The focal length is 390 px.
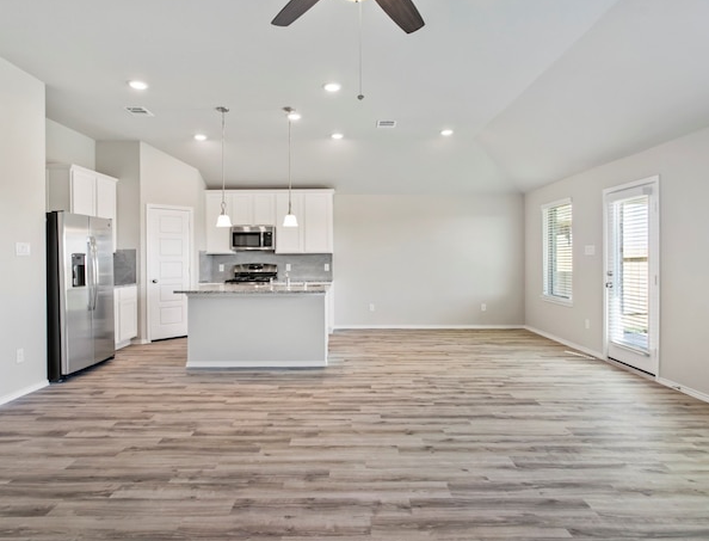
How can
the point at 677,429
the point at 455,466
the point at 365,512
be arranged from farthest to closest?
1. the point at 677,429
2. the point at 455,466
3. the point at 365,512

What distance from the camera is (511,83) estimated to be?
388 cm

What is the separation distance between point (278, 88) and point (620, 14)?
2.92m

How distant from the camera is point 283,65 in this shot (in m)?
3.47

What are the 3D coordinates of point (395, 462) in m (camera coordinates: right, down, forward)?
(0.26, 1.20, 2.46)

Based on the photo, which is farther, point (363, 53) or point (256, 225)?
point (256, 225)

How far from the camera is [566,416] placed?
10.4 feet

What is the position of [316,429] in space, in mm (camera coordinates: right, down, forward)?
(-284, 1195, 2948)

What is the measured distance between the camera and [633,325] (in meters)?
4.45

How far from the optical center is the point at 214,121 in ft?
16.0

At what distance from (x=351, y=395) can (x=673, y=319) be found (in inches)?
128

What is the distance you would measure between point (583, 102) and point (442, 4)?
7.10 feet

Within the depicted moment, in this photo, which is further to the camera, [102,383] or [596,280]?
[596,280]

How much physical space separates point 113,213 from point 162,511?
15.6ft

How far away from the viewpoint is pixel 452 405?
3422mm

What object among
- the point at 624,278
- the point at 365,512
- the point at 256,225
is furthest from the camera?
the point at 256,225

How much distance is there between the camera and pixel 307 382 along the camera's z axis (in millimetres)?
4066

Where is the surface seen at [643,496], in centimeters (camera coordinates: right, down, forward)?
(156, 122, 212)

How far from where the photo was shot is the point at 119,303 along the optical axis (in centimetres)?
532

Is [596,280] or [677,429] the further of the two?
[596,280]

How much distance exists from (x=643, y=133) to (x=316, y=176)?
15.1 ft

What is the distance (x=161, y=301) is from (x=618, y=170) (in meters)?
6.43

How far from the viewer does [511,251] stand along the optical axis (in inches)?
284
